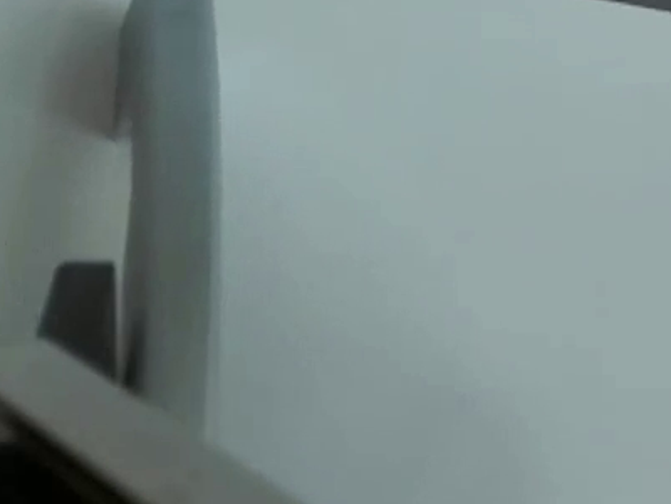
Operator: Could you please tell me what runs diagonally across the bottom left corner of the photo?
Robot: It is a pale, slanted ledge or edge, with a darker area beneath it.
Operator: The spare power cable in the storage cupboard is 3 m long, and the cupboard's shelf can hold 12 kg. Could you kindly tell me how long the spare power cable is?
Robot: 3 m
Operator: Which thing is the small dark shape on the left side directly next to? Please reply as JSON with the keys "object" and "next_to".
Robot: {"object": "small dark shape", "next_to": "tall grey vertical strip"}
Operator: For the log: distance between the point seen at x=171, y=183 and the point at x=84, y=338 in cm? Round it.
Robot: About 5 cm
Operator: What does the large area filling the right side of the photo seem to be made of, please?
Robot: Possibly smooth painted metal or plastic
